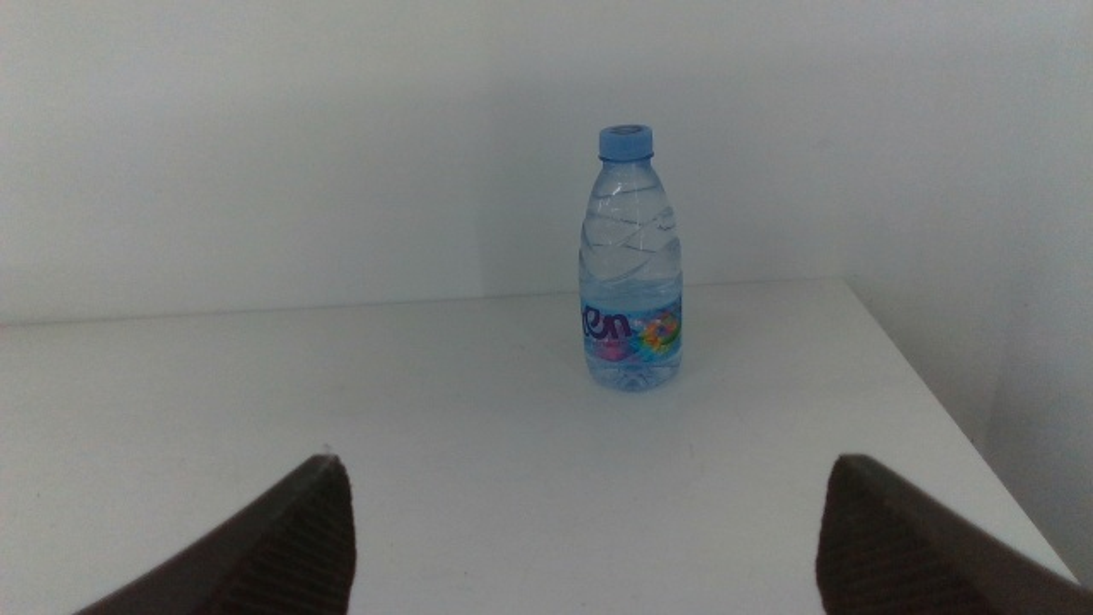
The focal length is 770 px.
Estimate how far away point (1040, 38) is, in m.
0.558
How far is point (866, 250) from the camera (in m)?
0.632
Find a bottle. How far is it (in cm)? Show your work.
Position in the image: (632, 272)
Edges: (631, 125), (631, 390)
Size in the image = 390 − 125 = 265 px
Actual size ≈ 16.6 cm
Depth = focal length × actual size ÷ size in the image = 770 × 16.6 ÷ 265 = 48.2 cm
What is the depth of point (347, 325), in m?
0.633
